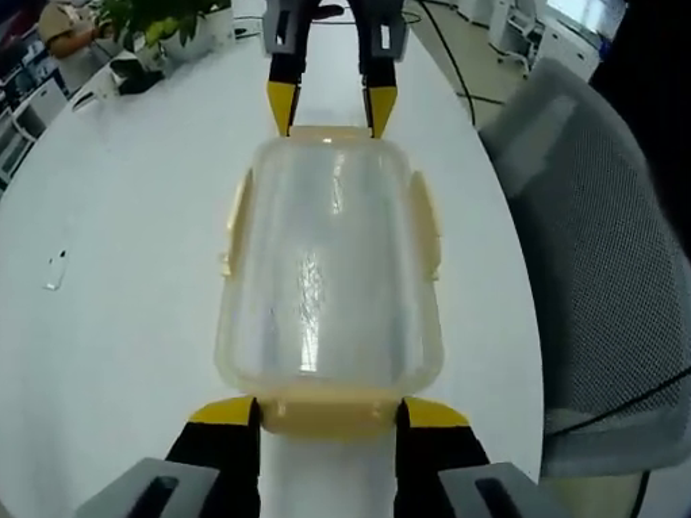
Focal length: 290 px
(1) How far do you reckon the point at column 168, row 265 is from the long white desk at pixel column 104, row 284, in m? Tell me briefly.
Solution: 0.10 m or so.
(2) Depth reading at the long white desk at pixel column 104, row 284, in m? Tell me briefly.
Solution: Depth: 0.24 m.
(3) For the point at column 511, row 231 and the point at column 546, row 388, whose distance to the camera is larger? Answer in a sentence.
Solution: The point at column 511, row 231 is deeper.
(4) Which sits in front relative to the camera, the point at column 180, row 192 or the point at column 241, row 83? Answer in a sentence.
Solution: Pretty sure it's the point at column 180, row 192.
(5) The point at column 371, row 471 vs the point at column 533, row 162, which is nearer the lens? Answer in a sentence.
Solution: I'd say the point at column 371, row 471.
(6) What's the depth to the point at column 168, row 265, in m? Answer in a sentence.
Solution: The depth is 0.25 m.
